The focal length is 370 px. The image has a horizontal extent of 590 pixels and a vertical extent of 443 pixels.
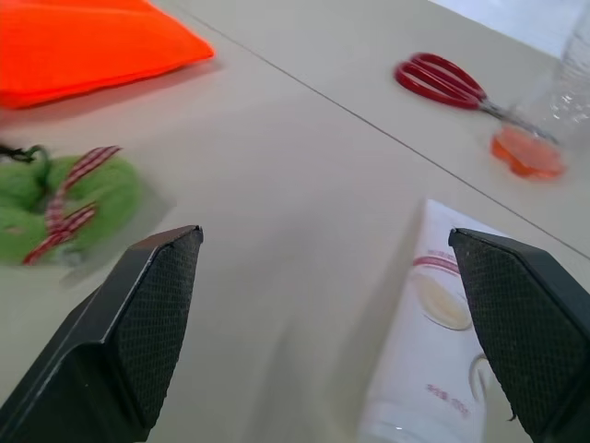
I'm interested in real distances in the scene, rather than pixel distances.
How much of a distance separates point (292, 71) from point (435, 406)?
298 millimetres

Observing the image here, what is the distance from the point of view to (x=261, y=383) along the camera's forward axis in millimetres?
141

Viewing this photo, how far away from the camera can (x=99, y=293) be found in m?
0.064

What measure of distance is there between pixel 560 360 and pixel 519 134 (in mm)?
283

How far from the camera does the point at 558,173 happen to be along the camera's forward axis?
0.299 meters

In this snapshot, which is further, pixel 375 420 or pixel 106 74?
pixel 106 74

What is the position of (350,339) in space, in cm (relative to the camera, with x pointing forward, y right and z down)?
(16.2, 2.7, 5.3)

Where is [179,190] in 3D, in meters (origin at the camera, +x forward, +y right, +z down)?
(0.209, -0.064, -0.017)

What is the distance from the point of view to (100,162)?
18.2 cm

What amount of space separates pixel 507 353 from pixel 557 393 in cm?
1.3

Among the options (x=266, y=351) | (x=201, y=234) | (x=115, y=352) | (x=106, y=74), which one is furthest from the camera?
(x=106, y=74)

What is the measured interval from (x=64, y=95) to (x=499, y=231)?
29.4 centimetres

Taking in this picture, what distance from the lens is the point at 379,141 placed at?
28.6 cm

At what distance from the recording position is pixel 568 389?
60 millimetres

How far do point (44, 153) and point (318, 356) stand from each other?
0.556ft

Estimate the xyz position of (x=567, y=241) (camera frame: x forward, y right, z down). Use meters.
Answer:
(0.238, 0.182, 0.014)

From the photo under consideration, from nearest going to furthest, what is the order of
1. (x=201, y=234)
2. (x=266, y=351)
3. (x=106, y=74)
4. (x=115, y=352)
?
(x=115, y=352), (x=201, y=234), (x=266, y=351), (x=106, y=74)

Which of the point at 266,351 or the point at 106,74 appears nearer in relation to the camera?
the point at 266,351

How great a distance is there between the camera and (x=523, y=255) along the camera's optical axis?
74 mm

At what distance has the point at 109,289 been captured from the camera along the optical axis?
65 mm

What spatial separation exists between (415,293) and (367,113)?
7.17 inches

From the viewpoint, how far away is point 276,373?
0.145 meters

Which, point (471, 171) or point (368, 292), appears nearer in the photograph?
point (368, 292)
